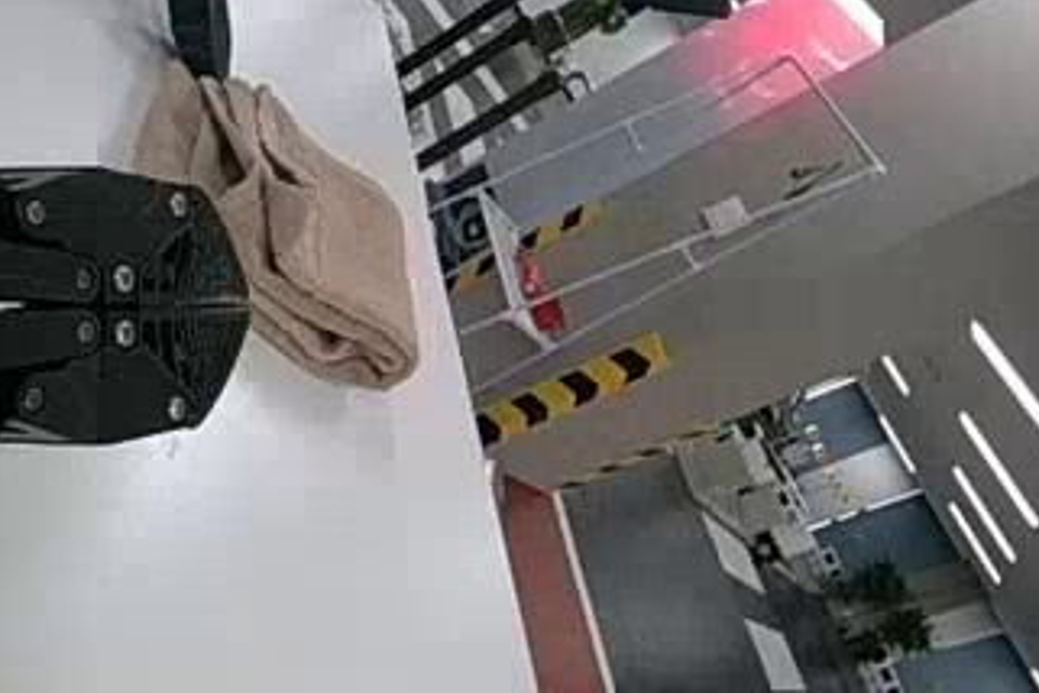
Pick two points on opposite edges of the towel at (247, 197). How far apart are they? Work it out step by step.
Physical span ≈ 22.1 cm
Opposite edges: (148, 110), (415, 345)
Apparent span = √((415 − 148)² + (345 − 110)²) = 356 px
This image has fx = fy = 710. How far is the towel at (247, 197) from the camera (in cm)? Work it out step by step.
Depth = focal length × physical span ÷ apparent span = 710 × 22.1 ÷ 356 = 44.1 cm
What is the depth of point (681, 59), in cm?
277.1
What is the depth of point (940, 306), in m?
2.376
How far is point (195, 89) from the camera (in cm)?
46.7
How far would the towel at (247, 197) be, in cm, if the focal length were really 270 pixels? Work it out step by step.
Depth = focal length × physical span ÷ apparent span = 270 × 22.1 ÷ 356 = 16.8 cm
